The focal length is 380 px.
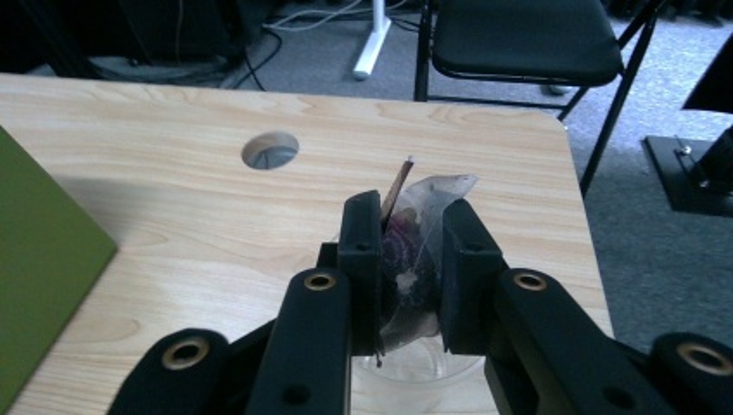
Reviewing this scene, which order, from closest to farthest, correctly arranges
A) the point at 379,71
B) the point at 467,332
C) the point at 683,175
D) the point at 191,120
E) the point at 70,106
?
the point at 467,332, the point at 191,120, the point at 70,106, the point at 683,175, the point at 379,71

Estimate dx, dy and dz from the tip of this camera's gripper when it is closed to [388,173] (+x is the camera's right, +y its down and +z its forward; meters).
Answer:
(0.009, -0.033, 0.189)

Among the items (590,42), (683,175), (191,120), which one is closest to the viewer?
(191,120)

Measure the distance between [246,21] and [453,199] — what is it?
1619 millimetres

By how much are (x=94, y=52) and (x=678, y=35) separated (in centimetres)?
235.0

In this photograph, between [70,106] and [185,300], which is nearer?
[185,300]

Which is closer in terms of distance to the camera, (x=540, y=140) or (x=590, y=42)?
(x=540, y=140)

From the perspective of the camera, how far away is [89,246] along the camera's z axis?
24.0 centimetres

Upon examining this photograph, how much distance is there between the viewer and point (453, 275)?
8.0cm

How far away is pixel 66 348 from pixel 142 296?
1.84 inches

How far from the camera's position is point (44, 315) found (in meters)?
0.214

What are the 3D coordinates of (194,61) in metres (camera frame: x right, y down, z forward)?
(-0.699, -0.594, 1.524)

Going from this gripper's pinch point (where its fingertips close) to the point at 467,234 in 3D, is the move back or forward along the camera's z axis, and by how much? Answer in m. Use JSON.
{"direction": "back", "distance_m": 0.029}

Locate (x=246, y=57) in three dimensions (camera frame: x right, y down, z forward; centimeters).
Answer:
(-52.2, -65.2, 163.5)

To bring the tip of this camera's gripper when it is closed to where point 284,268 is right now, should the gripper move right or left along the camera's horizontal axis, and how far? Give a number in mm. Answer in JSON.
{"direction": "left", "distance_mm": 63}

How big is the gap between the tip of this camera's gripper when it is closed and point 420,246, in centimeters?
2.2

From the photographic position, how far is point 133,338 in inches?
8.77

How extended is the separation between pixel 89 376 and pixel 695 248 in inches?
47.79

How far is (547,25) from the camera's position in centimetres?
80.7

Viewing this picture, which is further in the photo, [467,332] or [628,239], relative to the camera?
[628,239]

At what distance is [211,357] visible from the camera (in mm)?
57

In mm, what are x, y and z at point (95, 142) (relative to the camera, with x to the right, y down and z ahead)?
(-252, -60, 348)

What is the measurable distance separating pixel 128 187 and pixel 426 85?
73.2cm

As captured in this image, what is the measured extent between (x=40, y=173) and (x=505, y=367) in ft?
0.823

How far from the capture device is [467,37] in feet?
2.589

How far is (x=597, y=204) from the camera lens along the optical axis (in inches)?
40.61

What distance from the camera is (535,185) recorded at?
28.5 centimetres
